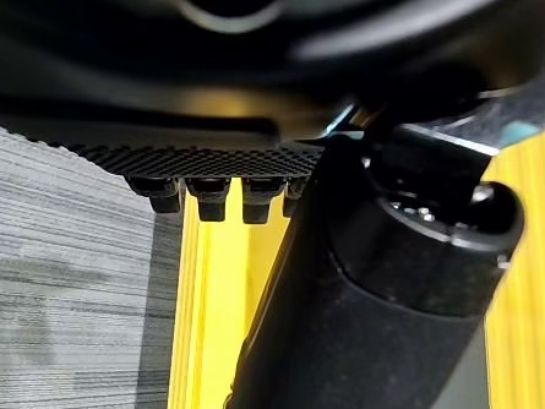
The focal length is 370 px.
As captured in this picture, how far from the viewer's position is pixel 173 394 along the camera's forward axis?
0.484 m

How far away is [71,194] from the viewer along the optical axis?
0.611 m

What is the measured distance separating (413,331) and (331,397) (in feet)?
0.070

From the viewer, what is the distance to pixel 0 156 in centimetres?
54.5

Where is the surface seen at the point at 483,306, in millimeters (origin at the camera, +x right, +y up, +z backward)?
(36, -18, -66)

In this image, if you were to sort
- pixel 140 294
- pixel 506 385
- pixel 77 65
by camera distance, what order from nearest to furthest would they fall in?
1. pixel 77 65
2. pixel 506 385
3. pixel 140 294

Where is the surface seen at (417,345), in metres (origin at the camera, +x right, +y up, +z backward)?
(0.026, -0.026, -0.067)

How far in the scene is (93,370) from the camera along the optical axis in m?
0.572

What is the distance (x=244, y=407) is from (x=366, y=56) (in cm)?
7.2

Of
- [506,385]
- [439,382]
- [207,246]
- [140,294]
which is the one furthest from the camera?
[140,294]

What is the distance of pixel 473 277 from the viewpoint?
0.062 meters

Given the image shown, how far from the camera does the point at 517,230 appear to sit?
63mm

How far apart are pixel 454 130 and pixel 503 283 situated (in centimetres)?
26.2

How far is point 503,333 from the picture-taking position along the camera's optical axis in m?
0.263

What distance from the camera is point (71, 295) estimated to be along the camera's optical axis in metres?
0.575

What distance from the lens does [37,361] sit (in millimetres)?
519

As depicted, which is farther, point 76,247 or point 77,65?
point 76,247

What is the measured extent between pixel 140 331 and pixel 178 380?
195mm

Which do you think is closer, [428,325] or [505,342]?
[428,325]

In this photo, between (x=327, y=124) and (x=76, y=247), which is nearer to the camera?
(x=327, y=124)

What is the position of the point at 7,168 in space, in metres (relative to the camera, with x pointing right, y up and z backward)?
(-0.405, 0.056, -0.549)

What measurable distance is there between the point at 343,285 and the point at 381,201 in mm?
16

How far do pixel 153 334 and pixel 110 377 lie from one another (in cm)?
10.3
